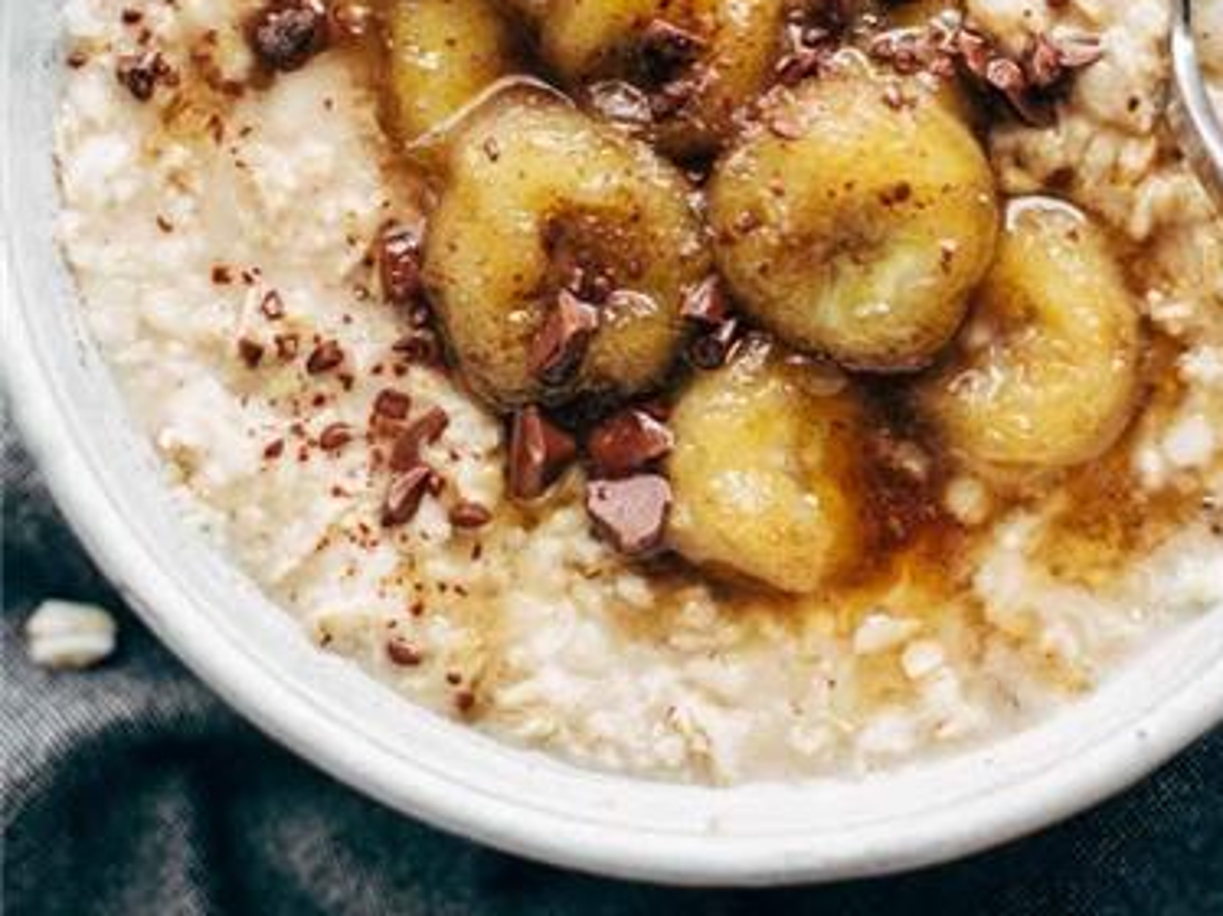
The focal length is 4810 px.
1. How much is the width of the golden banana piece near (560, 253)? Give it in cm. Number only.
2.8
2. Give an estimate of the distance between the creamy oatmeal near (717, 119) and the golden banana piece near (560, 253). Give it in cm. Number only.
2.1
3. Looking at this photo, what's the depth of the creamy oatmeal? Give it in cm. Number only.
49.3
